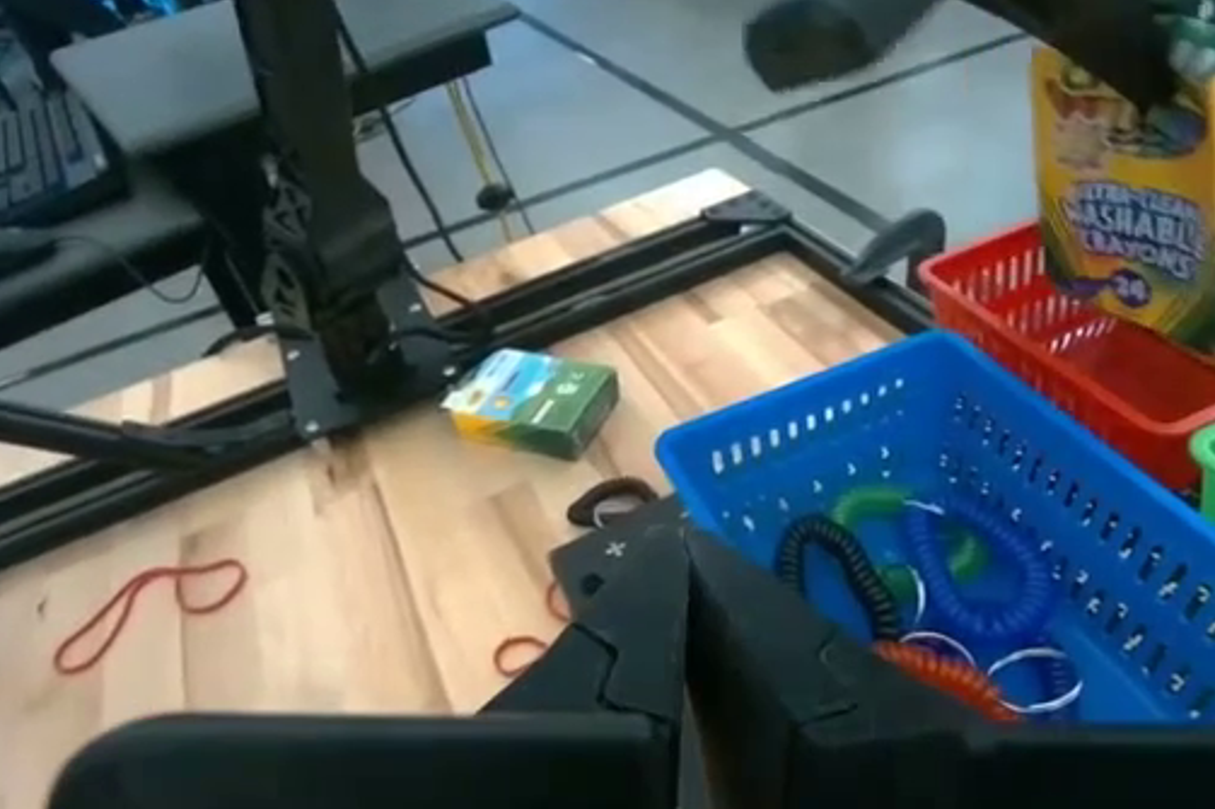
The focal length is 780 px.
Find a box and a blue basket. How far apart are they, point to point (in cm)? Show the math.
Box: at (532, 404), depth ≈ 54.1 cm
Blue basket: at (919, 421), depth ≈ 27.8 cm
Offset in the image plane ≈ 16.7 cm
Depth offset = 54.1 - 27.8 = 26.3 cm
Straight-line distance = sqrt(offset in the image plane^2 + depth offset^2) = sqrt(16.7^2 + 26.3^2) = 31.2 cm
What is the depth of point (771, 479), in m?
0.27
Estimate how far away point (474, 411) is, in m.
0.55
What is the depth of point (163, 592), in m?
0.50
